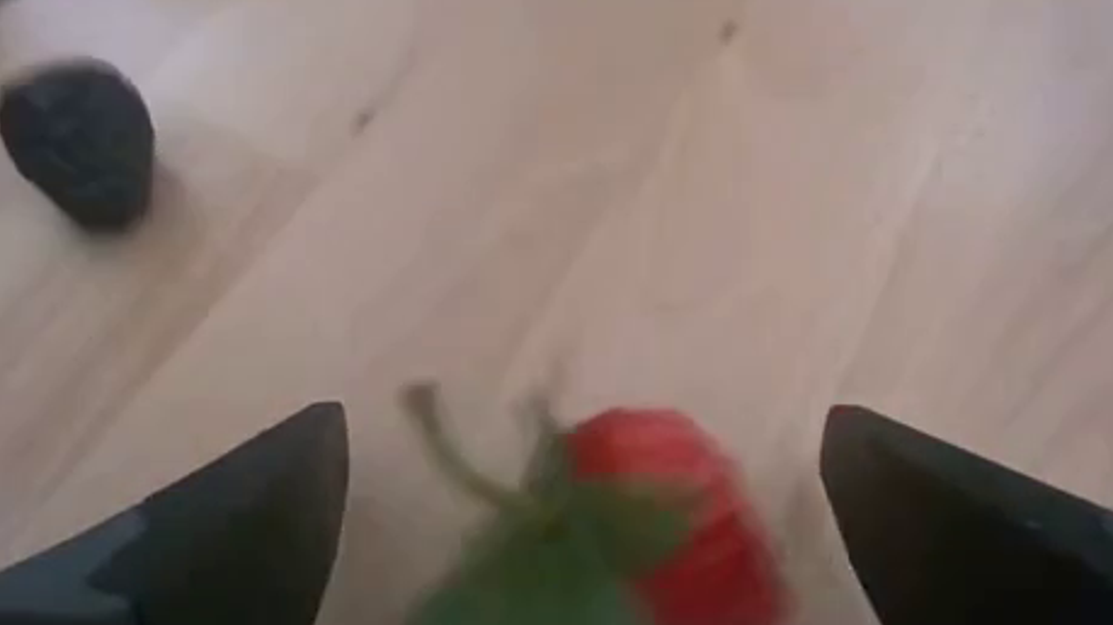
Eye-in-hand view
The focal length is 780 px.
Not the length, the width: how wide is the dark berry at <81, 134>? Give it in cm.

That'd be about 2.2 cm.

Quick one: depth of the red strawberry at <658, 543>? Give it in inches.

It's about 3.5 in away.

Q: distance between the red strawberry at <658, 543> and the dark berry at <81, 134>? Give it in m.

That's roughly 0.107 m.

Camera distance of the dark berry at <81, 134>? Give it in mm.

Approximately 124 mm.

